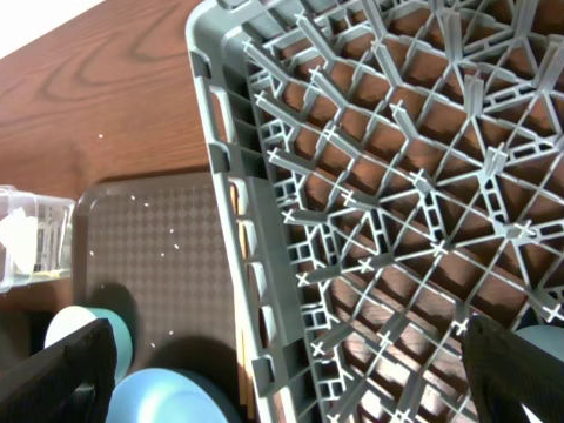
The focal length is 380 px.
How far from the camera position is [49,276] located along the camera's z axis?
536 mm

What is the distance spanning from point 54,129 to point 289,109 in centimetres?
43.6

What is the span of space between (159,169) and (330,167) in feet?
0.781

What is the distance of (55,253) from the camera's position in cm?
52.9

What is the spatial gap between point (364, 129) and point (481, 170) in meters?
0.113

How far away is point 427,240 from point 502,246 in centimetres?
6.0

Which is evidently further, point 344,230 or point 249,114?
point 249,114

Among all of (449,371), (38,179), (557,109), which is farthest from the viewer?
(38,179)

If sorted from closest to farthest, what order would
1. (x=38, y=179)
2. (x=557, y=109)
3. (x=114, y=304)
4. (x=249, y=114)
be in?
(x=557, y=109)
(x=249, y=114)
(x=114, y=304)
(x=38, y=179)

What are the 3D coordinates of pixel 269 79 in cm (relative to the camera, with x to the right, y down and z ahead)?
(-1.3, -14.2, 41.0)

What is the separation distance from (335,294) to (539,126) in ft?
0.755

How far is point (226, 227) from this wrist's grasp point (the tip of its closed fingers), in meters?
0.238

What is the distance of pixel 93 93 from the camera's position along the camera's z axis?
569 mm

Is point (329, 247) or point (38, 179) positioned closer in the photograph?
point (329, 247)

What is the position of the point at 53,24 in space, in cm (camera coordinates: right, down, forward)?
(-36.6, -30.1, 61.6)

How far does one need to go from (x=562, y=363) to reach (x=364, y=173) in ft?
1.013

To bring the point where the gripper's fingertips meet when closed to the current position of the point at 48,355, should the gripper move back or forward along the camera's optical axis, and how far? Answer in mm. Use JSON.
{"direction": "back", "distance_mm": 22}

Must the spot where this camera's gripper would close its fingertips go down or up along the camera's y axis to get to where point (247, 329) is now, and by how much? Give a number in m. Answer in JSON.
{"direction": "down", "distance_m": 0.062}

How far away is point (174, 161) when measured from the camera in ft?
1.607

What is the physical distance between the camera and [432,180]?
1.094 ft

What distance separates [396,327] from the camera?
0.334 m

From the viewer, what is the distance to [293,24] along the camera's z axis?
0.400 m

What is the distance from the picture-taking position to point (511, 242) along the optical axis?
0.999 feet

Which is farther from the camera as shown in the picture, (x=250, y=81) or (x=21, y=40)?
(x=21, y=40)

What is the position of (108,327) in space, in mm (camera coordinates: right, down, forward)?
(-43, 29, 95)

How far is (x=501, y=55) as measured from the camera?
0.319 meters

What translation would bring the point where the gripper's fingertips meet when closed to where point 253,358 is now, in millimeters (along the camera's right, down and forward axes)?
(-25, 84, 213)
